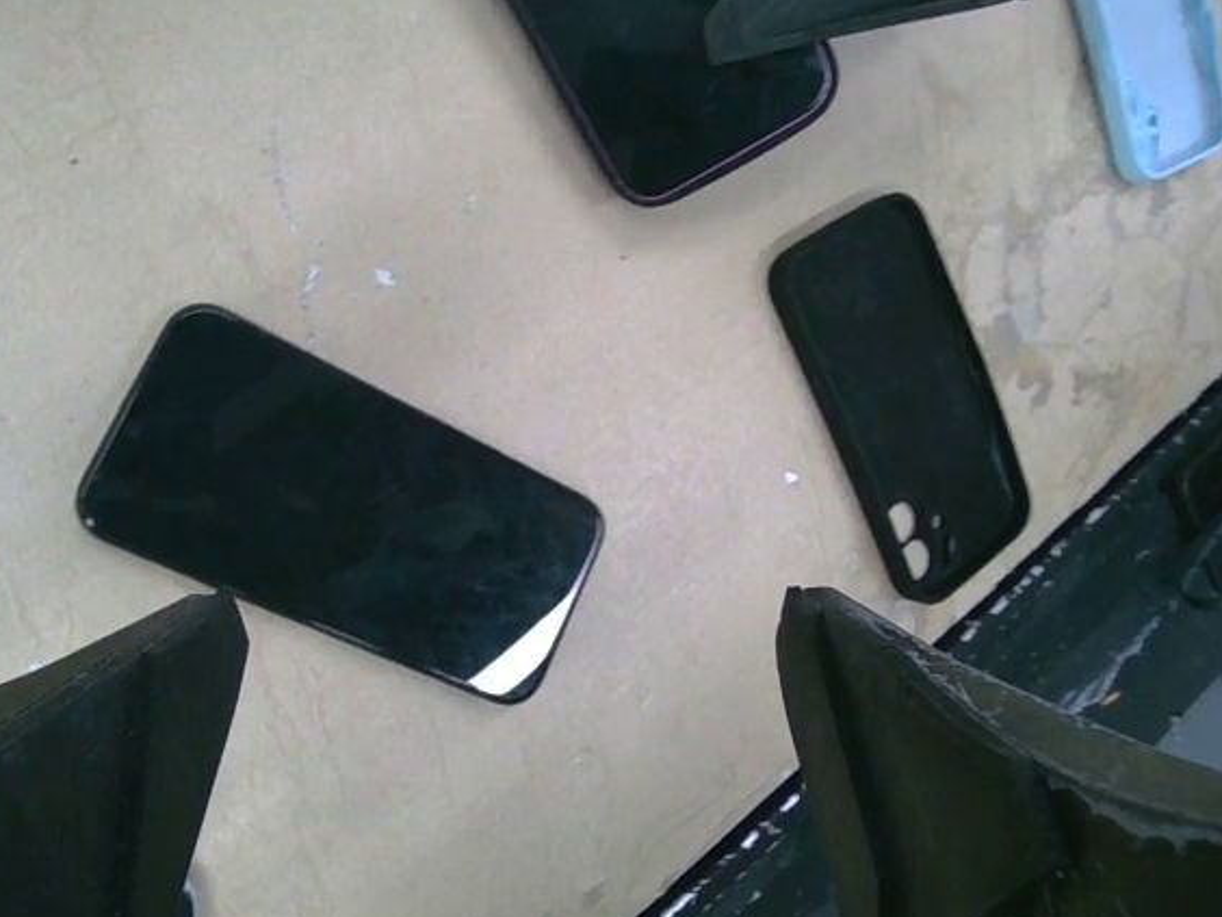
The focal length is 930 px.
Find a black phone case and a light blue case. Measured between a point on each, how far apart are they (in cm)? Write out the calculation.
Black phone case: at (869, 313), depth ≈ 35.4 cm
Light blue case: at (1145, 9), depth ≈ 41.8 cm
Offset in the image plane ≈ 20.9 cm
Depth offset = 41.8 - 35.4 = 6.4 cm
Distance = √(offset in the image plane² + depth offset²) = √(20.9² + 6.4²) = 21.9 cm
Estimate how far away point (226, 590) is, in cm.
25.9
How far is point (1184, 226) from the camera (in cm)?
43.8
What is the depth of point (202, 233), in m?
0.26
